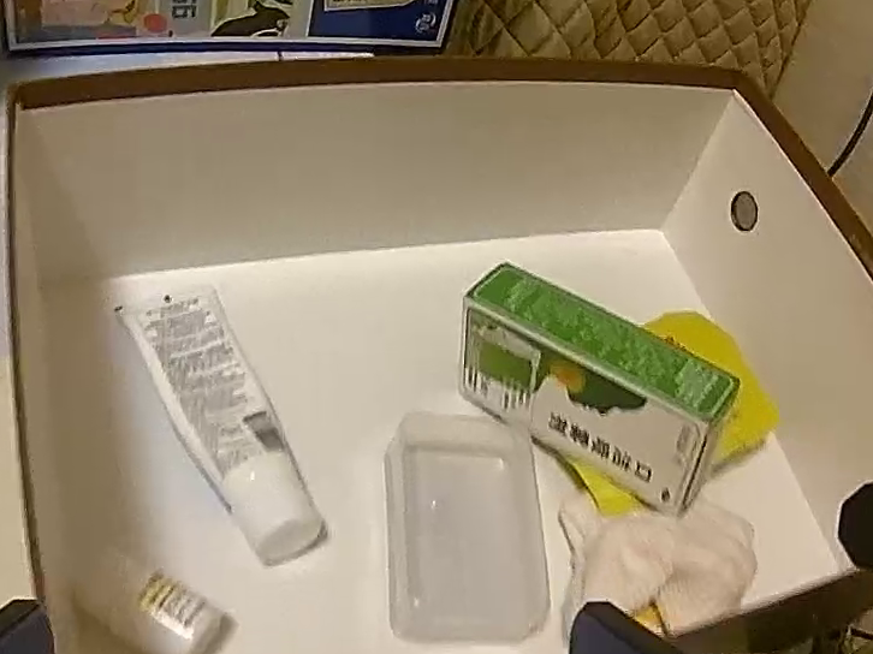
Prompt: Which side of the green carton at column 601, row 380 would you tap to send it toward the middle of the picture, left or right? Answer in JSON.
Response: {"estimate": "right"}

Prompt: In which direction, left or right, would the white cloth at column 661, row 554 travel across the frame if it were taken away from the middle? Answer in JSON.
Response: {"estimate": "right"}

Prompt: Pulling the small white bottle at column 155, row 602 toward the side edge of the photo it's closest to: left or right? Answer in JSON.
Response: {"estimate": "left"}

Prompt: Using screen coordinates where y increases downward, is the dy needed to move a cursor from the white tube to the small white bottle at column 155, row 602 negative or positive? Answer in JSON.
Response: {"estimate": "positive"}

